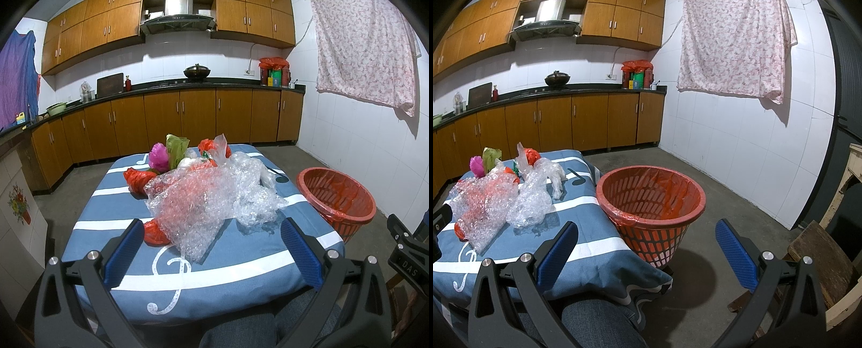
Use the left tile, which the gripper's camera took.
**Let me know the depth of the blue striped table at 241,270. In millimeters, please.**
212

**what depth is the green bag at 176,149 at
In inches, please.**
15.4

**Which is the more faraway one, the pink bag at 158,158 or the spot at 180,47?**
spot at 180,47

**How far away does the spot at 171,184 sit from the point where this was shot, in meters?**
0.254

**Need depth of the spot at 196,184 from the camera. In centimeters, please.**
28.0

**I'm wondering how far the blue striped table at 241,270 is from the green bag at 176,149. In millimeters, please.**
301

